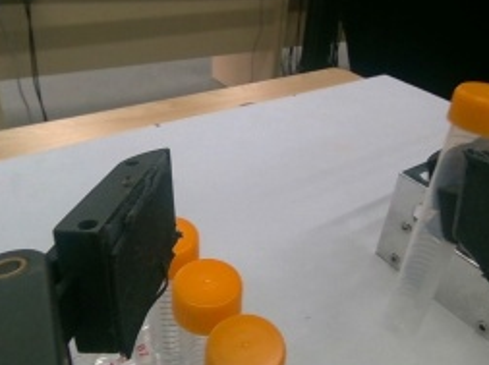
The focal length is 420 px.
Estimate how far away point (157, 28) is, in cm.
159.9
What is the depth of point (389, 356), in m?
0.245
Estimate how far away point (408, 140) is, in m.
0.494
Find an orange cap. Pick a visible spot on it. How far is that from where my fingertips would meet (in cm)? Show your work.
Where the fingertips would meet: at (309, 177), depth ≈ 11.2 cm
Orange cap: at (246, 356), depth ≈ 10.4 cm
Forward = object depth - fingertip depth = 10.4 - 11.2 = -0.8 cm
Right of the fingertips ≈ -1.6 cm
Down from the fingertips ≈ 4.4 cm
Distance = √(forward² + right² + down²) = √((-0.8)² + (-1.6)² + 4.4²) = 4.7 cm
